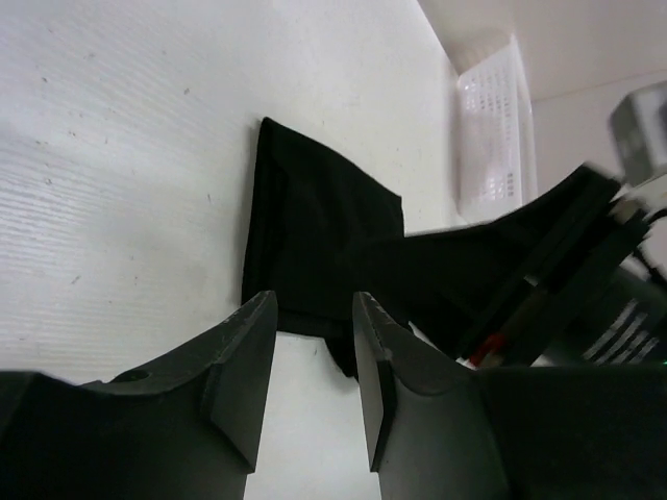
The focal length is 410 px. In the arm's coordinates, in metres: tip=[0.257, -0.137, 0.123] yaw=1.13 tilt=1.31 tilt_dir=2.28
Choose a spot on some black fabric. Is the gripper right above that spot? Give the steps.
Black fabric: at (318, 205)
Where the gripper would land: (137, 311)
Gap right in the image: about 0.141 m
Gap up in the image: about 0.092 m
Image right, in the arm's axes = (cos(yaw), sin(yaw)) = (cos(1.13), sin(1.13)) = (0.427, 0.904)
Image up, in the arm's axes = (-sin(yaw), cos(yaw)) = (-0.904, 0.427)
Move = gap right * image right + gap up * image up = 0.141 * (0.427, 0.904) + 0.092 * (-0.904, 0.427) = (-0.023, 0.167) m
Target = tip + move = (0.257, -0.137) + (-0.023, 0.167) = (0.234, 0.030) m
Length of the move = sqrt((-0.023)^2 + 0.167^2) = 0.169 m
Lined up (within 0.02 m)? 0.169 >= 0.02, so no
